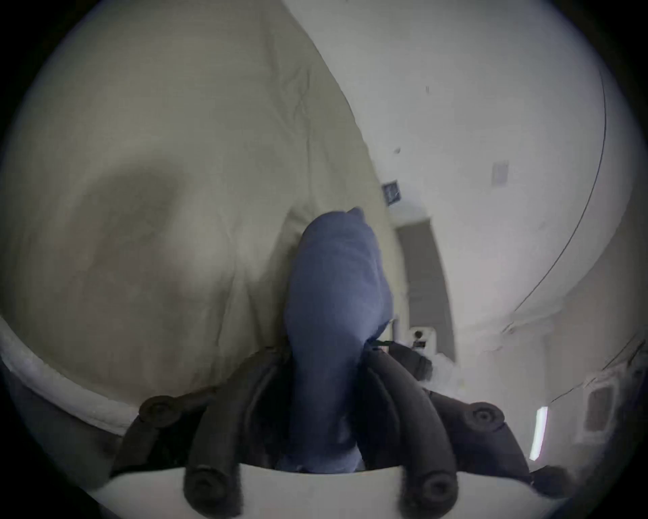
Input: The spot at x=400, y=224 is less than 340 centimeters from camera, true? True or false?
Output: true
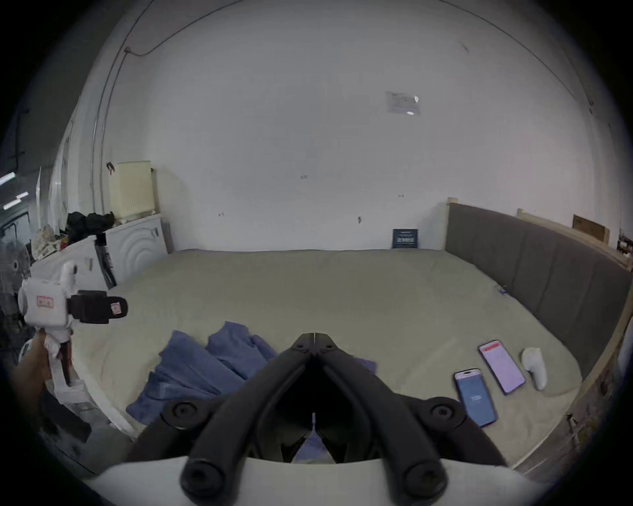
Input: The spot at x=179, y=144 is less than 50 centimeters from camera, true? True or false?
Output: false
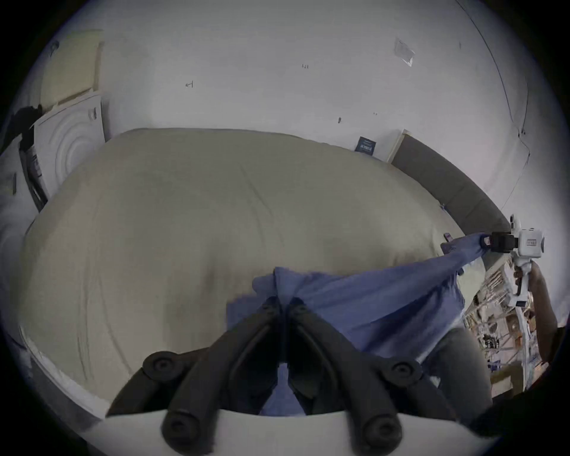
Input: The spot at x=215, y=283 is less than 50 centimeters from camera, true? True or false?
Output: true
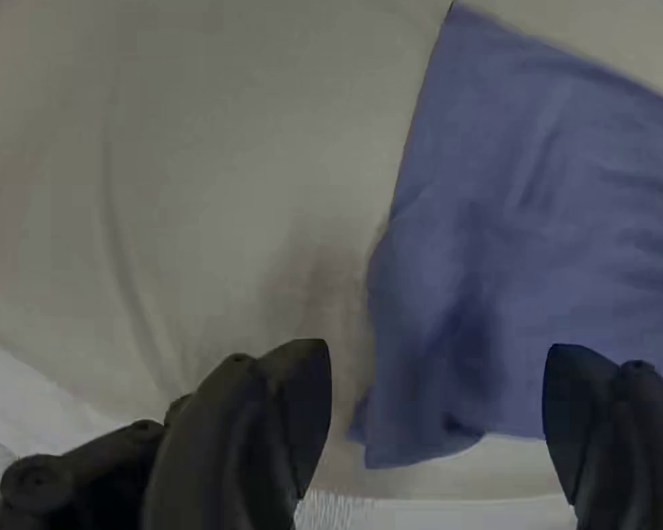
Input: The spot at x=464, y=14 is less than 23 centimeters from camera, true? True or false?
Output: false
